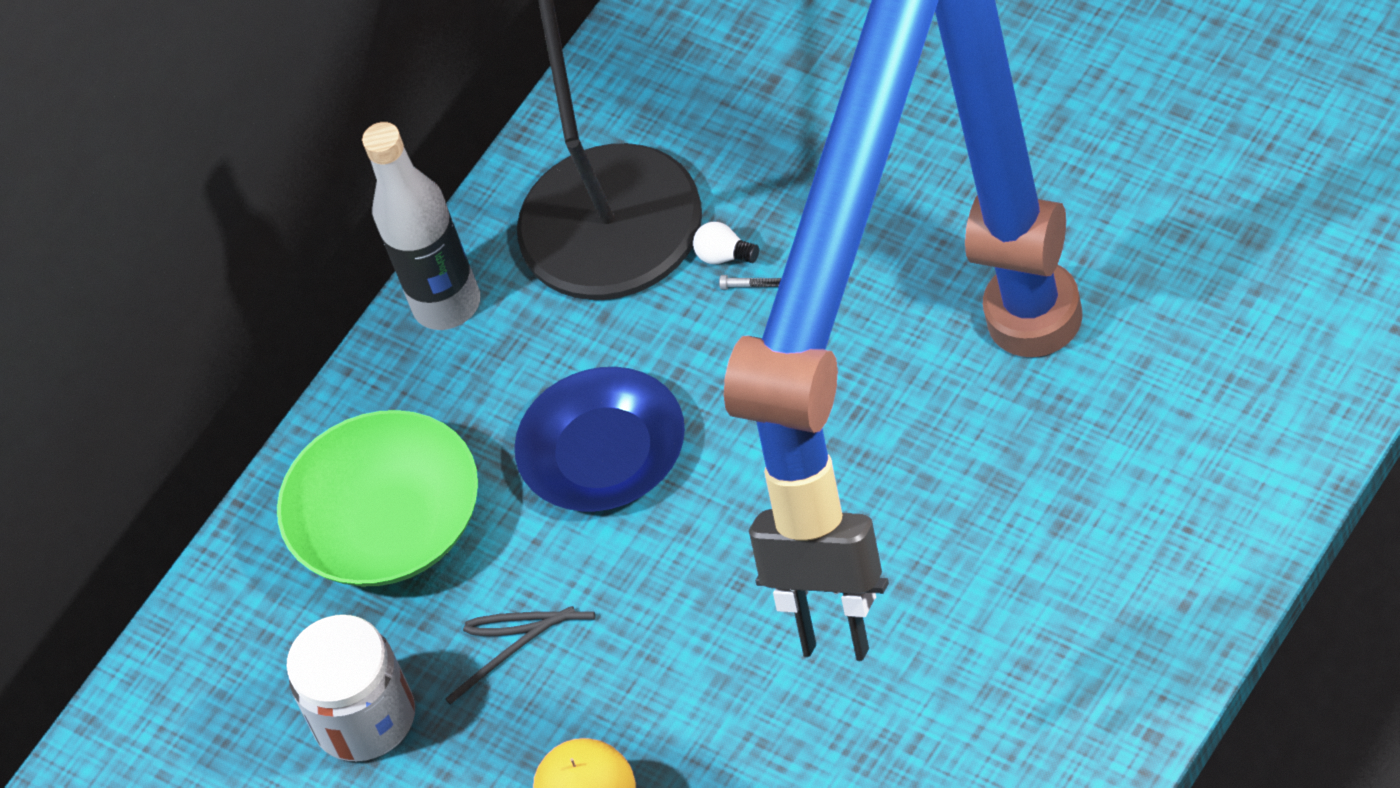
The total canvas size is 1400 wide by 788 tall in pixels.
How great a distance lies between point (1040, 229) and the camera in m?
3.769

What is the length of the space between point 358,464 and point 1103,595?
0.640 metres

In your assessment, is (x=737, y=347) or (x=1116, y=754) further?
(x=1116, y=754)

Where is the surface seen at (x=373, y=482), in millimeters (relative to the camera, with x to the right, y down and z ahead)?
(-271, 73, 3932)

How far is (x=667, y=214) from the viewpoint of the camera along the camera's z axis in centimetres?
401.5

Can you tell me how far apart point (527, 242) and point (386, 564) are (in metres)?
0.324

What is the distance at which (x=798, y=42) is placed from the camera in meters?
4.118

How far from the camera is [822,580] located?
11.483 ft

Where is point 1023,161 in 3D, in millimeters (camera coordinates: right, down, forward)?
(253, -182, 3709)

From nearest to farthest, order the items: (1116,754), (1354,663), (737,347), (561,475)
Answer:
1. (737,347)
2. (1116,754)
3. (561,475)
4. (1354,663)

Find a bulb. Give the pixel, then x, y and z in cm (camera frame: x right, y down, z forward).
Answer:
(722, 245), at (1.9, -12.4, 397.2)

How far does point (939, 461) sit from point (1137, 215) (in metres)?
0.284

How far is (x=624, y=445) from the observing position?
3906mm

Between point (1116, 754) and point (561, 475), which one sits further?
point (561, 475)

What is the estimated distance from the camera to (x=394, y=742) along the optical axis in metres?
3.775

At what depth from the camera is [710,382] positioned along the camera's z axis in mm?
3930

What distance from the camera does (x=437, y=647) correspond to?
383.3 centimetres

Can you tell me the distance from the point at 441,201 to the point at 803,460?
0.589m
